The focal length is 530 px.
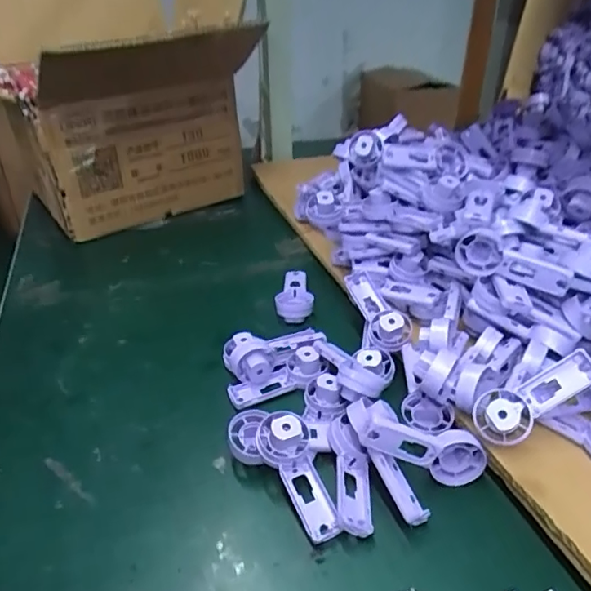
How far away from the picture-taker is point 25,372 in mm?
514

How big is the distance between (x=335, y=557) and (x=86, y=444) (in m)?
0.219

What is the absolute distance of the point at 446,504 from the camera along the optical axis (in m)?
0.376

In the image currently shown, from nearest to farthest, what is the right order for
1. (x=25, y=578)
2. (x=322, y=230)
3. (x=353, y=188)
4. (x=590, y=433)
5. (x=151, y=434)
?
(x=25, y=578) → (x=590, y=433) → (x=151, y=434) → (x=353, y=188) → (x=322, y=230)

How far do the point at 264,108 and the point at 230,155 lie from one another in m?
0.228

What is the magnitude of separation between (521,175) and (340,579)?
0.437 m

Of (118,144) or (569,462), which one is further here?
(118,144)

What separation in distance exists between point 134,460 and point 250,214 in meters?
0.500

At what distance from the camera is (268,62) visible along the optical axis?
2.947 feet

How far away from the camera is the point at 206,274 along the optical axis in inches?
26.58

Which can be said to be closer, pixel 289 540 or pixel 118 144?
pixel 289 540

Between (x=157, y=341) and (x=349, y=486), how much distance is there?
10.25 inches

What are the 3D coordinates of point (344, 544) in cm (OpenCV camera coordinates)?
(3.2, 16.6, 35.4)

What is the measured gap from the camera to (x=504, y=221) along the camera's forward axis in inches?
18.99

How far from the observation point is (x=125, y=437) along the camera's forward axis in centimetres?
43.6

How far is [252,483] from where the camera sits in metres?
0.399

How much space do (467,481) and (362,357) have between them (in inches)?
5.25

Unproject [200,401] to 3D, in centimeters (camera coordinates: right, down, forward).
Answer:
(-8.4, 9.4, 47.2)

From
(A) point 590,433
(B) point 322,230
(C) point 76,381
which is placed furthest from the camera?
(B) point 322,230

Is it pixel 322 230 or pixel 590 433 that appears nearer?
pixel 590 433

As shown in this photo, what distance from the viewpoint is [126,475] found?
0.404m

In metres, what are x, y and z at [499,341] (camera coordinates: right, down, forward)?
(0.172, 0.039, 0.448)

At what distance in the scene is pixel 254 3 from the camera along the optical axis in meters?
0.844
